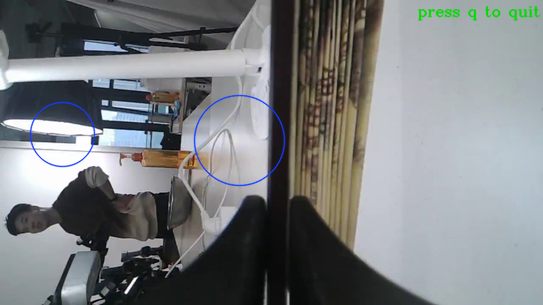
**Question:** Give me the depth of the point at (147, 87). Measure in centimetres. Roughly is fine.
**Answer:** about 266 cm

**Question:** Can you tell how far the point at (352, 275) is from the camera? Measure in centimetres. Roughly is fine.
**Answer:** about 7 cm

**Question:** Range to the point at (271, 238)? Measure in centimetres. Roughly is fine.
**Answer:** about 11 cm

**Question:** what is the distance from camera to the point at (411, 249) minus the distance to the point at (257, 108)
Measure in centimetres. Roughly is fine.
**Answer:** about -25 cm

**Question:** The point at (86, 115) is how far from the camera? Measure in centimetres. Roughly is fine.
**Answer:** about 328 cm

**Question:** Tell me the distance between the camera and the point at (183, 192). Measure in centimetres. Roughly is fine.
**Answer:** about 149 cm

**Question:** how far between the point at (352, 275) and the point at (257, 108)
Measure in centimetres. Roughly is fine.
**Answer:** about 42 cm

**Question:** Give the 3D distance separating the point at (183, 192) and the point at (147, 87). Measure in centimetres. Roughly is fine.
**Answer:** about 139 cm

